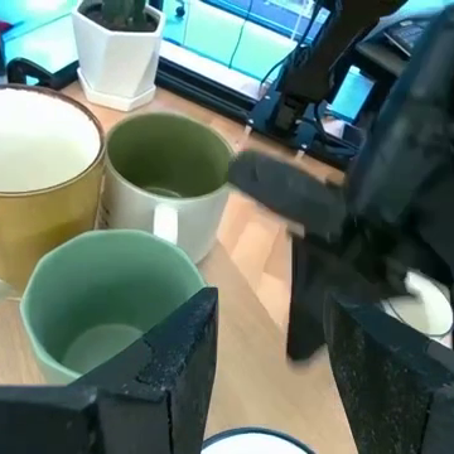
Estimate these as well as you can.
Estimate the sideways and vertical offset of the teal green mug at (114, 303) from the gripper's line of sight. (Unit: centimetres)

8.7 cm to the left and 7.9 cm down

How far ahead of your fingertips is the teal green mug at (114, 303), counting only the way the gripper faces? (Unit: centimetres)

About 13.6 cm

